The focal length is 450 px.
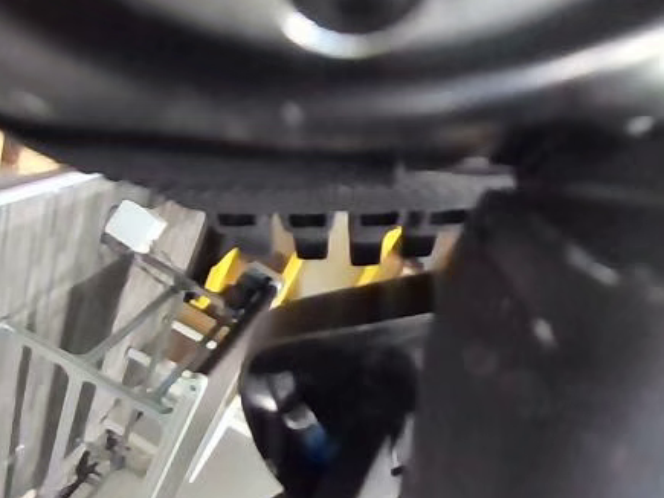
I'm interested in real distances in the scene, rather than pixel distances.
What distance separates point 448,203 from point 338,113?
33 millimetres

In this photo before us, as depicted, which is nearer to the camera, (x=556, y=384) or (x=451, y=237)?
(x=556, y=384)

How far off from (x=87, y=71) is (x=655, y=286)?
0.060m

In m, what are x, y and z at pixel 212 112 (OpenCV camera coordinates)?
(-0.013, -0.015, 0.052)

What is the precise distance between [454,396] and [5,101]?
68 millimetres

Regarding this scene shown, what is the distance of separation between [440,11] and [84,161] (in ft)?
0.163

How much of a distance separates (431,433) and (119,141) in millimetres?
58

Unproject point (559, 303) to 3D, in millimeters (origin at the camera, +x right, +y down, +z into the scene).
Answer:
(23, 6, 46)

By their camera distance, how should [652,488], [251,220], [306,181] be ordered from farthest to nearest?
[251,220]
[306,181]
[652,488]

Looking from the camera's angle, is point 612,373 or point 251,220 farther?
point 251,220

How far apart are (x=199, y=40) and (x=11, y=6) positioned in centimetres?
1.9

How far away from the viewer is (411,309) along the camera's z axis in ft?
0.557

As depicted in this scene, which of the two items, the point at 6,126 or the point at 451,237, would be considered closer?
the point at 6,126

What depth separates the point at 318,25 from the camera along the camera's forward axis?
4.5cm

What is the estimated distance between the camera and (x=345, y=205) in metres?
0.087

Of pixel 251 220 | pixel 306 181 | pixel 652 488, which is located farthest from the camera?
pixel 251 220

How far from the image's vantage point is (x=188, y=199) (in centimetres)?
8.5

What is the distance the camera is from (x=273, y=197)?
0.277 feet

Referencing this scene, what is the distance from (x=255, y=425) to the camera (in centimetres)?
18.8

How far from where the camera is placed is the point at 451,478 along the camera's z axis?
2.34 inches

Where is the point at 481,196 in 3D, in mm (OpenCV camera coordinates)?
(20, -7, 60)

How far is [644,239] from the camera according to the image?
1.70 inches

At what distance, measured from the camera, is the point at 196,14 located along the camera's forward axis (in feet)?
0.150
